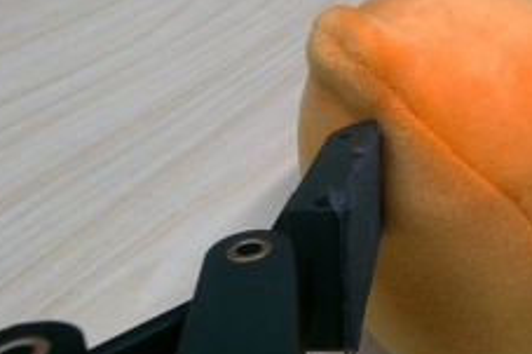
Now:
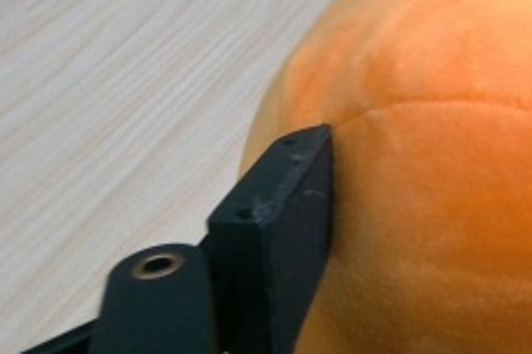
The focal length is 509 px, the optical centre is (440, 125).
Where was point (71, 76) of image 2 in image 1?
[153, 42]
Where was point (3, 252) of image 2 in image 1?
[61, 197]
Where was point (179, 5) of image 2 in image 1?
out of view
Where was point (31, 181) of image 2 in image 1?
[99, 135]
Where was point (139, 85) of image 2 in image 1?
[215, 64]
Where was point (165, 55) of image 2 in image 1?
[244, 40]
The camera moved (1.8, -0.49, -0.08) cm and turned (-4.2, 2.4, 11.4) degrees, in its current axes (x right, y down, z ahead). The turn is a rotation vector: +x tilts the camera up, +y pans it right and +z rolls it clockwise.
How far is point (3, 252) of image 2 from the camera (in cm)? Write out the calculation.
Same point in image 1: (61, 197)
Lens distortion: too large to triangulate
Depth: about 18.2 cm
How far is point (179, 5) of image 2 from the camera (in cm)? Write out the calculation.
Same point in image 1: out of view, so can't triangulate
Depth: about 27.9 cm
